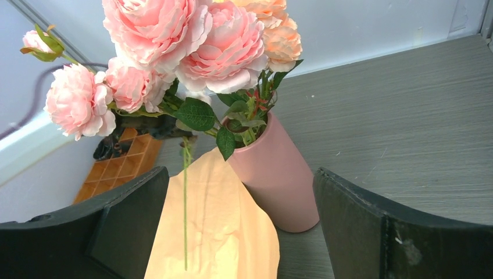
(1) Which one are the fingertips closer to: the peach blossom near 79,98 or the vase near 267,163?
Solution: the peach blossom
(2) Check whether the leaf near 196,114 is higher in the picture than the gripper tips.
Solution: yes
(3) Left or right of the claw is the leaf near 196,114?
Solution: left
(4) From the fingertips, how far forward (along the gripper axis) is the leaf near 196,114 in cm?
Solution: 12.4 centimetres
